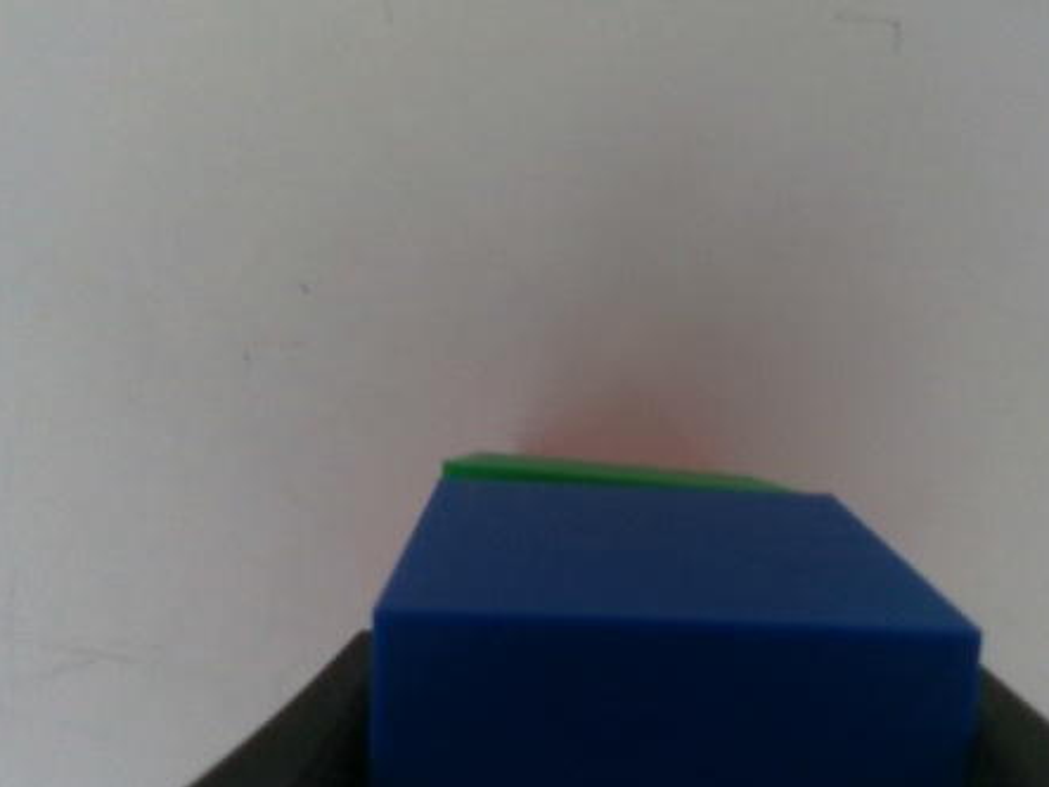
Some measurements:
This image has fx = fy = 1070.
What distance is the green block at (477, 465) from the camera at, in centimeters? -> 21.6 centimetres.
